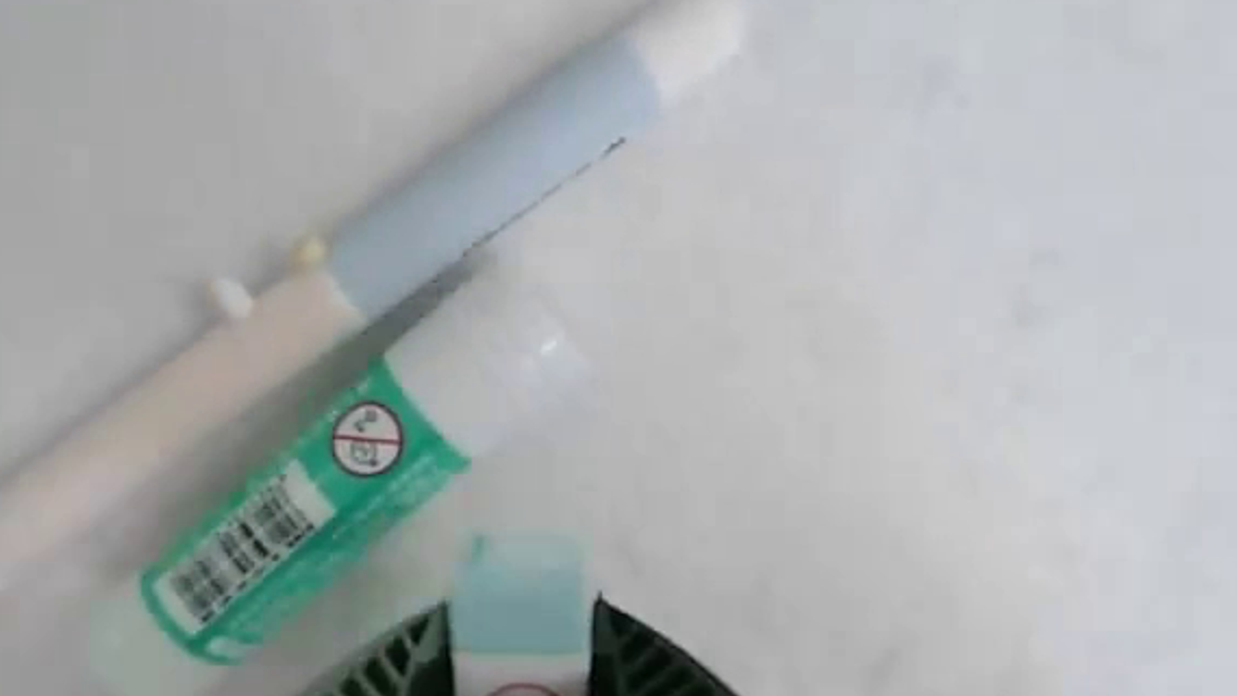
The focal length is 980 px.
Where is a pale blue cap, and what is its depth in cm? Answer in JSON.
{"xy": [520, 605], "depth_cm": 11.7}
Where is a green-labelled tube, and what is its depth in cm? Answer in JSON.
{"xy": [314, 505], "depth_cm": 13.9}
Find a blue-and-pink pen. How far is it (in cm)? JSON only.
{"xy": [466, 183], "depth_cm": 13.9}
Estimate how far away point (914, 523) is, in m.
0.163
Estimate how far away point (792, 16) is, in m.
0.140
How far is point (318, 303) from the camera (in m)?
0.140
